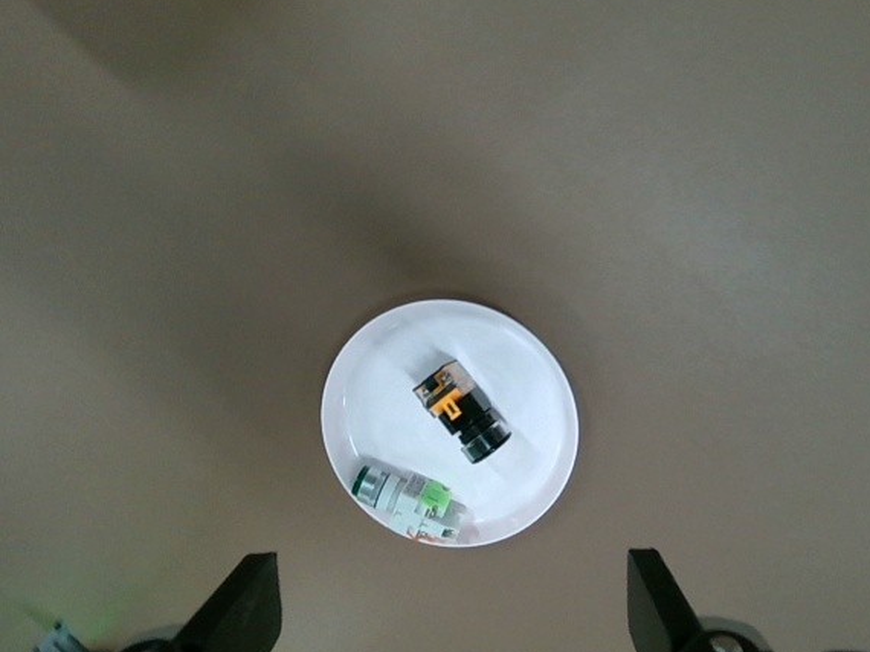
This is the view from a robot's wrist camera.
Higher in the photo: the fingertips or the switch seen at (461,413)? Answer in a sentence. In the photo, the switch seen at (461,413) appears higher than the fingertips.
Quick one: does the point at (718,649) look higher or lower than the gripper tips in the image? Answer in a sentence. The point at (718,649) is lower in the image.
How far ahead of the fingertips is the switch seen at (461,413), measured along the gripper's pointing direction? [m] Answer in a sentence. In the gripper's forward direction, the gap from the tips to the switch seen at (461,413) measures 0.230 m.
